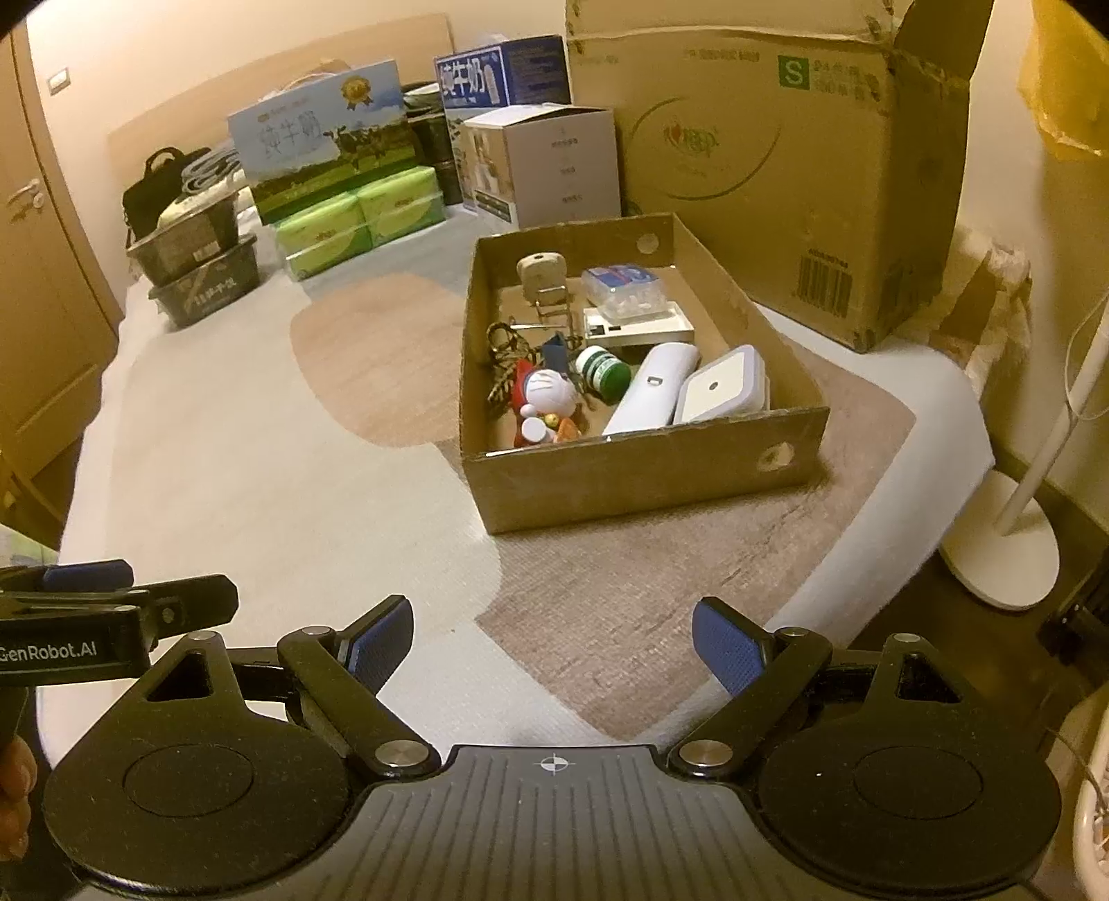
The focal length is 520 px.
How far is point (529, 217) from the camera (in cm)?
50.2
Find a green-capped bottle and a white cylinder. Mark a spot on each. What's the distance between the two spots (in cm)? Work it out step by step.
Green-capped bottle: at (601, 364), depth ≈ 37.1 cm
White cylinder: at (651, 398), depth ≈ 36.0 cm
Gap across the image ≈ 4.4 cm
Depth gap = 37.1 - 36.0 = 1.1 cm
Straight-line distance = √(gap across the image² + depth gap²) = √(4.4² + 1.1²) = 4.5 cm
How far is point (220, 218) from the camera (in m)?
0.605
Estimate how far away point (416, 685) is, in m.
0.250
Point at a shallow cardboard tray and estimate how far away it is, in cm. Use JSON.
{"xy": [644, 477], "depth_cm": 28.9}
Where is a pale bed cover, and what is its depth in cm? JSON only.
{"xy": [229, 443], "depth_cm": 42.1}
